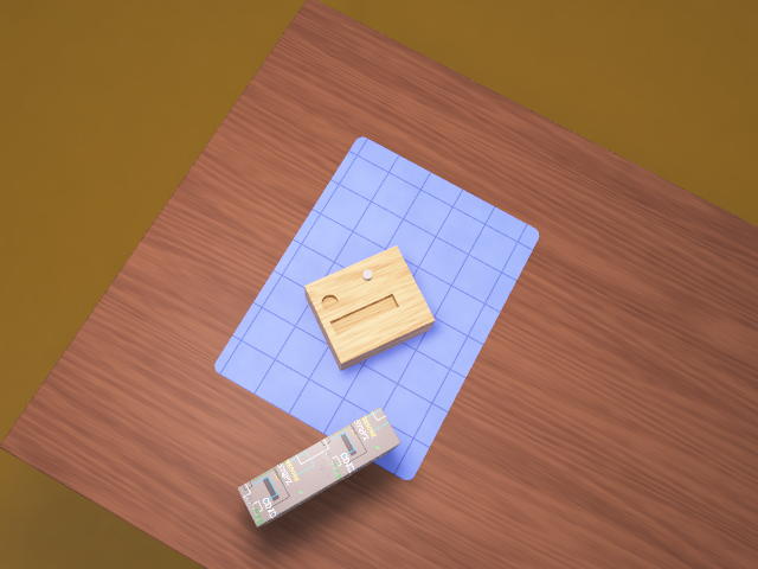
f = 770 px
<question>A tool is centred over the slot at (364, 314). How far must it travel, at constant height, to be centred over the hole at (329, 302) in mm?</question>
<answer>51 millimetres</answer>
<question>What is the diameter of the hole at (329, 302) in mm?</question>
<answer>23 millimetres</answer>
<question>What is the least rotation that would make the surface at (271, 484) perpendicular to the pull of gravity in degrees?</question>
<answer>0°</answer>
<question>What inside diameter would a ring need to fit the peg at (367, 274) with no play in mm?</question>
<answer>13 millimetres</answer>
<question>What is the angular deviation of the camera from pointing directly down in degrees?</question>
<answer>17°</answer>
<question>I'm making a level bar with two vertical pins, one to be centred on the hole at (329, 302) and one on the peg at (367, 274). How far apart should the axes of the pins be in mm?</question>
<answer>64 millimetres</answer>
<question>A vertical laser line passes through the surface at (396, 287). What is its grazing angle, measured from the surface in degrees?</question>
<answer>89°</answer>
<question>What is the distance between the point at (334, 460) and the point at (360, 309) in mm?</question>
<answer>232 millimetres</answer>
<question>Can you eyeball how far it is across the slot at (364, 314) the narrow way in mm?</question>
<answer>21 millimetres</answer>
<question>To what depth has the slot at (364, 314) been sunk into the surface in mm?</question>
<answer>16 millimetres</answer>
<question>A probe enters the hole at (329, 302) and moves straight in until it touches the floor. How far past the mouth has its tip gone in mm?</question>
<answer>15 millimetres</answer>
